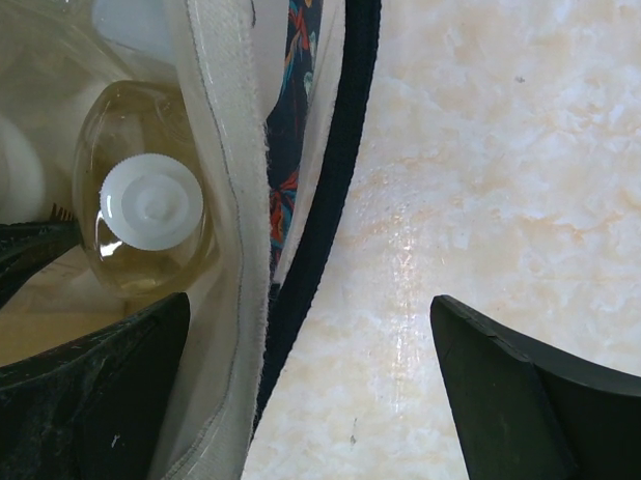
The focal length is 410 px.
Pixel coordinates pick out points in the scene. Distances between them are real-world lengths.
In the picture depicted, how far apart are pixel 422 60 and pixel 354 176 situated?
0.308ft

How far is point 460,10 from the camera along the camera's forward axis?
28.2 centimetres

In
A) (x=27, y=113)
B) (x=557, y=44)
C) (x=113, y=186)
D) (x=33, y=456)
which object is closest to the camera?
(x=33, y=456)

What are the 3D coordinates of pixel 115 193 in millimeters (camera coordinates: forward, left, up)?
(127, 64, 15)

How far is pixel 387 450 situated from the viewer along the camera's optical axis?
31.0cm

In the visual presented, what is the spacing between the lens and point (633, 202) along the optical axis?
29.1 centimetres

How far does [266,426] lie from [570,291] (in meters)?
0.250

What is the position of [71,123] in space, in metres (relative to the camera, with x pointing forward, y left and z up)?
(0.255, 0.157, 0.073)

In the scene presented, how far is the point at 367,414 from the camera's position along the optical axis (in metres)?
0.307

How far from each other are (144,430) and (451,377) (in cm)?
9.2

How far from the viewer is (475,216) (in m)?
0.293

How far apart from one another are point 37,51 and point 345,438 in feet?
1.068

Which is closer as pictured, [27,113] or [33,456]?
[33,456]

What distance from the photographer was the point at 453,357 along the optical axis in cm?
12.6

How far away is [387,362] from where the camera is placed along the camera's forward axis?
304 mm

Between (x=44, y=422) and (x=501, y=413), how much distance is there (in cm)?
9.4

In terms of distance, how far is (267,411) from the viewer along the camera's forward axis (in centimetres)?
30.8

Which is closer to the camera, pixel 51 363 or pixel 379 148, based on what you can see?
pixel 51 363

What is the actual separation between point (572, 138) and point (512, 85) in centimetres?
5.7

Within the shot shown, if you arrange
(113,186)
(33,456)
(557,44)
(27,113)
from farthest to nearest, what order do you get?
(557,44), (27,113), (113,186), (33,456)

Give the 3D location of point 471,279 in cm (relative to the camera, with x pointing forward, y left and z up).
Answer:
(29.7, -11.1, -2.9)

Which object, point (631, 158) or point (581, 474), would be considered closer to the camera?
point (581, 474)

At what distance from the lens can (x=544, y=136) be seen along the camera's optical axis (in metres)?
0.288
